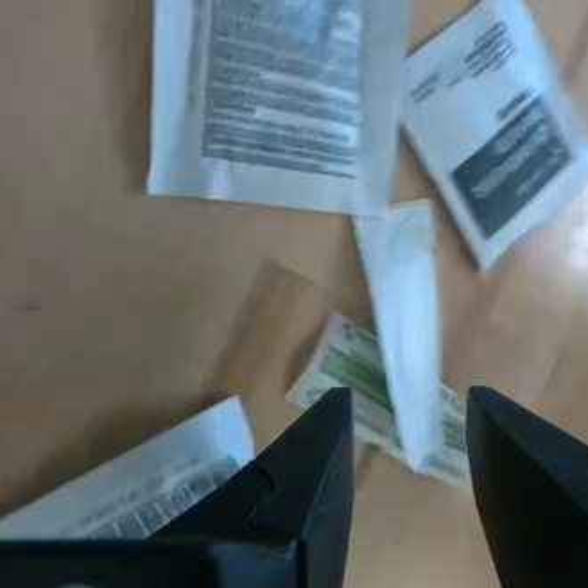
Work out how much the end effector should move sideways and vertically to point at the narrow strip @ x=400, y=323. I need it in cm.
0.3cm to the left and 0.7cm up, roughly.
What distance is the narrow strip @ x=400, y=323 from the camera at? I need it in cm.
13.6cm, roughly.
